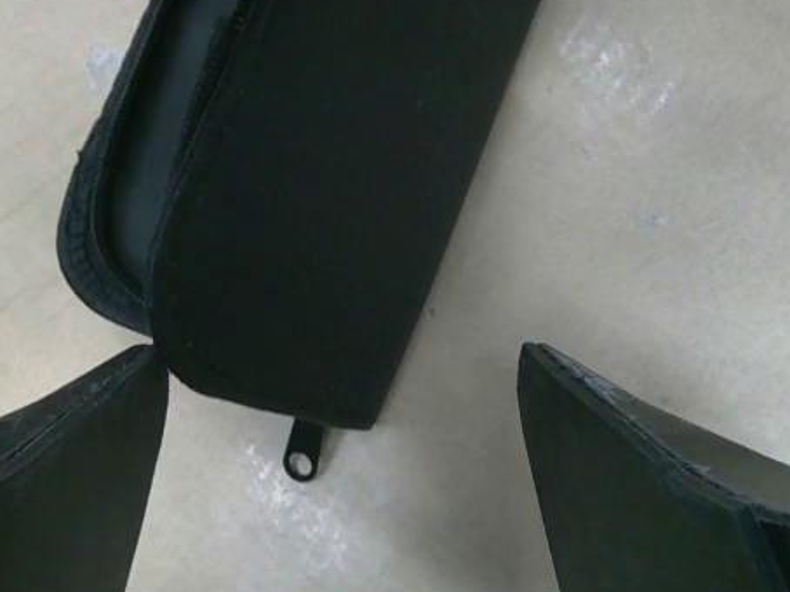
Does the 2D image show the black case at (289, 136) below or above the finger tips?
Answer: above
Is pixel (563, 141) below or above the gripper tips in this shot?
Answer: above
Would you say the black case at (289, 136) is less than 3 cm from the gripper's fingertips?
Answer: no
